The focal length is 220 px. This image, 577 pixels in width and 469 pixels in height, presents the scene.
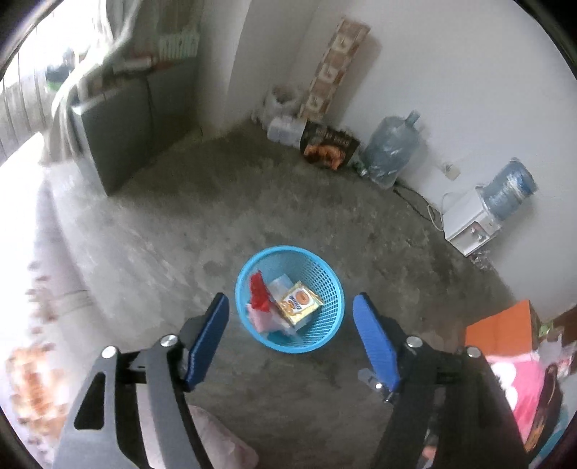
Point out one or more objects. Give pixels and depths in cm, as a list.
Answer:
- concrete floor (180, 234): 68.2 cm
- red wrapper (259, 296): 52.7 cm
- blue basket (326, 337): 44.6 cm

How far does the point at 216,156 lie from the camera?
0.92m

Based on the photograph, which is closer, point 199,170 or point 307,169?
point 199,170

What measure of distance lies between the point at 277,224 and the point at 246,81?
763 millimetres

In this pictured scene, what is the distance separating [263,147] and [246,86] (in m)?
0.35

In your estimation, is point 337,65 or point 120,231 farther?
point 337,65

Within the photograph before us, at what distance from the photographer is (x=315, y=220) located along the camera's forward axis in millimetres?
901

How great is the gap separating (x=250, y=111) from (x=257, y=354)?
1221 mm

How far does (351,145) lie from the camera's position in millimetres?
1004

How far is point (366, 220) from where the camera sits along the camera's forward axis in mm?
1011

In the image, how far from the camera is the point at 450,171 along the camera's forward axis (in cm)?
112.3

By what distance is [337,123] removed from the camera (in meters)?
1.28

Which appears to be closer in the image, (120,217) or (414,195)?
(120,217)

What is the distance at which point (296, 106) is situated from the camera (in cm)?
112.8

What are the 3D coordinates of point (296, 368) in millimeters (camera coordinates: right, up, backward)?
(24, -368, -577)

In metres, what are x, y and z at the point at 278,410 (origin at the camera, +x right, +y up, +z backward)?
(-0.027, -0.473, -0.495)

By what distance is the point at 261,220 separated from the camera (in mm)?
815

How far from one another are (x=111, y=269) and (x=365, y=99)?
1.50 m
